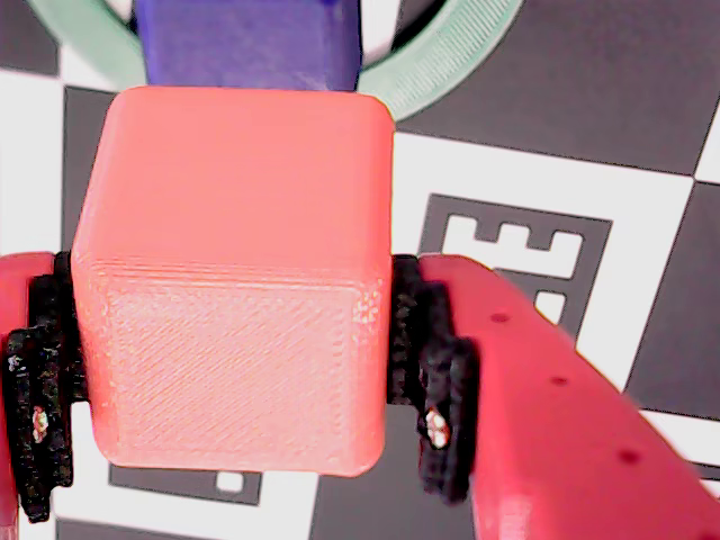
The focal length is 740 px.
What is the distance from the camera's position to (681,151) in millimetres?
122

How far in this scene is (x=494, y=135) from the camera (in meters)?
0.123

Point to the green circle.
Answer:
[449, 68]

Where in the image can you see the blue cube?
[246,39]

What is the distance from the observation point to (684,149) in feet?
0.399

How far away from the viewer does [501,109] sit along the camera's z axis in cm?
12.1

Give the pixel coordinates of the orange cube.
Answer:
[235, 281]
